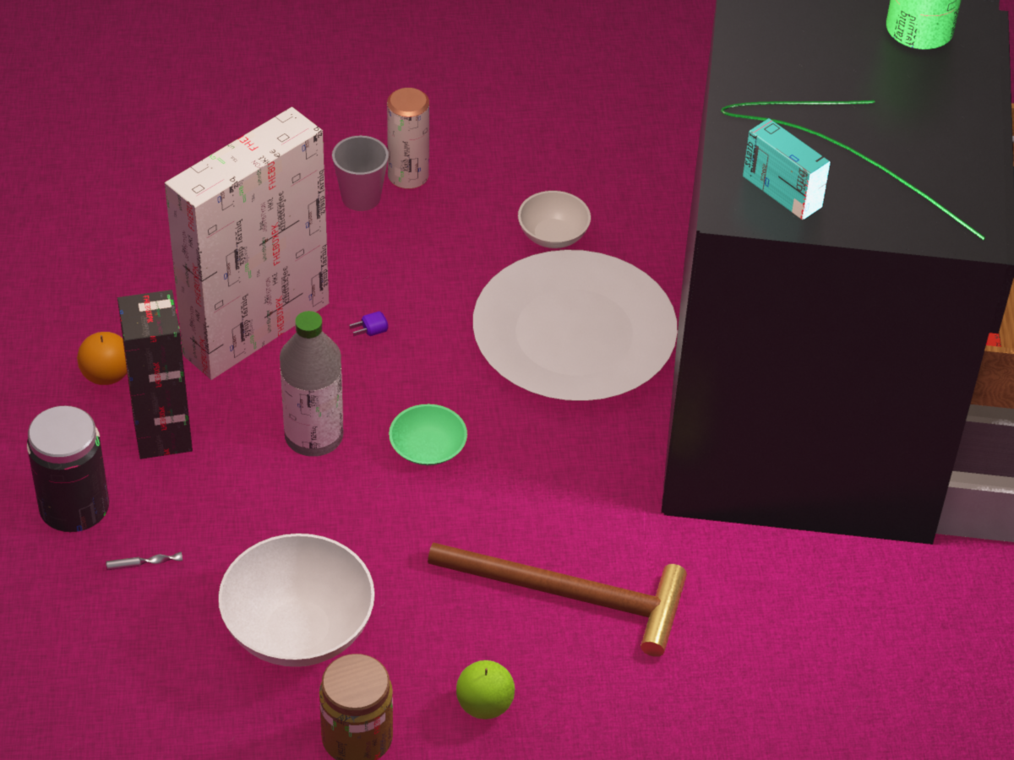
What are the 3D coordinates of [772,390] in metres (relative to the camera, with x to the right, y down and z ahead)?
(0.285, 0.011, 2.597)

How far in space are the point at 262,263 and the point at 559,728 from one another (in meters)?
0.661

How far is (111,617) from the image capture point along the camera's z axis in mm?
2661

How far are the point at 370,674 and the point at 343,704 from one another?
4.6 cm

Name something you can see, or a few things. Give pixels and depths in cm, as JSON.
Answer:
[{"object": "box", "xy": [155, 373], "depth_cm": 270.6}, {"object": "bowl", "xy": [427, 434], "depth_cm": 284.3}]

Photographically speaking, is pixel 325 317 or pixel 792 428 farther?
pixel 325 317

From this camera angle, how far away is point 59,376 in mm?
2891

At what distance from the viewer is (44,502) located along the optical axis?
8.870 feet

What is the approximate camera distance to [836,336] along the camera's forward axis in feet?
8.278

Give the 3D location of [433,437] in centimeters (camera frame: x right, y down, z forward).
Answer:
(-8.6, 6.8, 284.0)

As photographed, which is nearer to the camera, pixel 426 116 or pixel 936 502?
pixel 936 502

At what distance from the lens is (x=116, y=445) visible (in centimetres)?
282.3

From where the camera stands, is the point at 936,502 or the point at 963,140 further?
the point at 936,502

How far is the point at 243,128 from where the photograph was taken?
10.452ft

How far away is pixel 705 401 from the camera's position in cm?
262.3

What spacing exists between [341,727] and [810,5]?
94.1 cm

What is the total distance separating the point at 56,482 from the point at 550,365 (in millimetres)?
620

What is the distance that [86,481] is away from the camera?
105.37 inches
